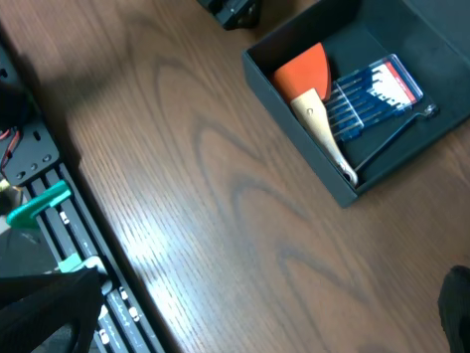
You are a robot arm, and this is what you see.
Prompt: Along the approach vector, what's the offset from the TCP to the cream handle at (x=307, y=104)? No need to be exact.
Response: 30cm

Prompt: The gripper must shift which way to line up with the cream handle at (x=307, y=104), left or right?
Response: right

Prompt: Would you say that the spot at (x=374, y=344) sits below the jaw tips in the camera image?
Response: yes

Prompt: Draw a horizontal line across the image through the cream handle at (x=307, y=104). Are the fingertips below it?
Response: yes

